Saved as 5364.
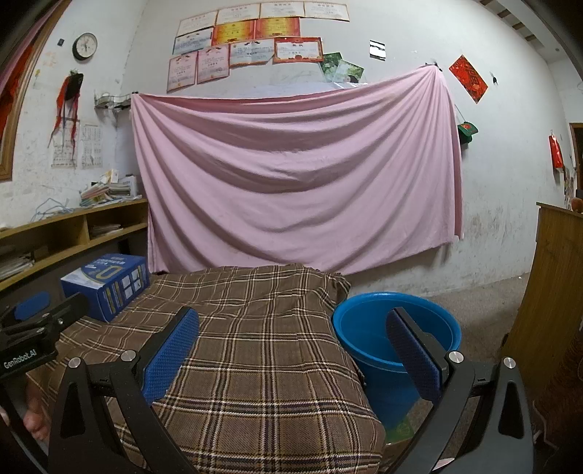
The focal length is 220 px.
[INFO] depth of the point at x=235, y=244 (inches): 42.5
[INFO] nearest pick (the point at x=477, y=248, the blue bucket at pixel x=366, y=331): blue bucket at pixel x=366, y=331
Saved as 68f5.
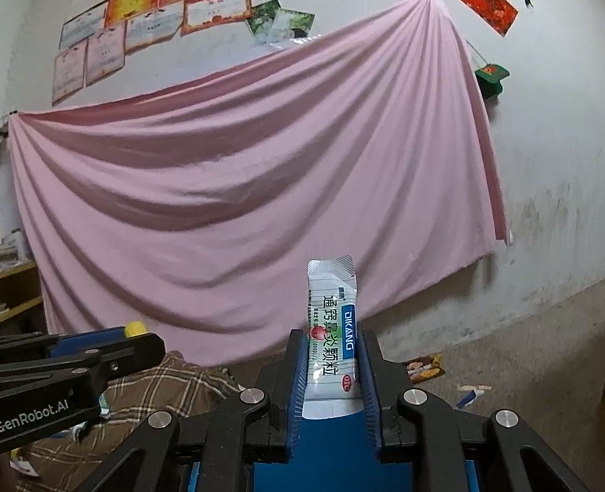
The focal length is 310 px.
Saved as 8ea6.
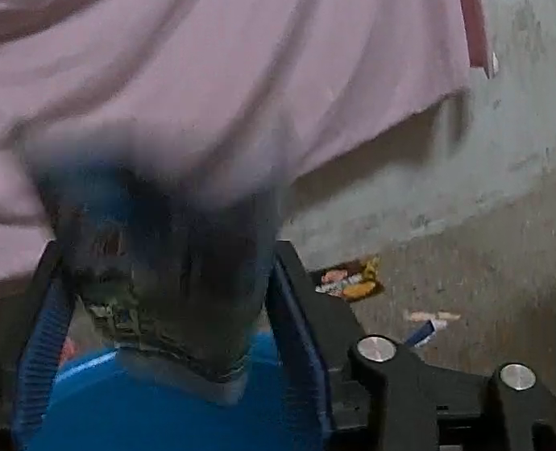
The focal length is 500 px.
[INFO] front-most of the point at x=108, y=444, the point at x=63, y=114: point at x=108, y=444
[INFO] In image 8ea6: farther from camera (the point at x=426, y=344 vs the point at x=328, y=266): point at x=328, y=266
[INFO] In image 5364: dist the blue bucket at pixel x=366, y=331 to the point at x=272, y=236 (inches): 27.4
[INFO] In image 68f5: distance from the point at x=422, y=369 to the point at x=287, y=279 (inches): 23.8
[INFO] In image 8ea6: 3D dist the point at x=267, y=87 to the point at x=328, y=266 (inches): 19.6
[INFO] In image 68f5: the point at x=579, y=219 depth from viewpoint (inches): 42.3
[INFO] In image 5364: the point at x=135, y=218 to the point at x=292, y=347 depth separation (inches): 29.6
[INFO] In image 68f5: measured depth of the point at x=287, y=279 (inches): 37.4
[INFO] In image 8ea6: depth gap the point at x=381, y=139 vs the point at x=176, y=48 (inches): 10.6
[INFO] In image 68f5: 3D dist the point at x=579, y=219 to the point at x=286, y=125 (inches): 58.9
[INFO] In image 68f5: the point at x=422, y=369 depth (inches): 39.5
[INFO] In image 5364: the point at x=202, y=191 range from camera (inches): 40.5
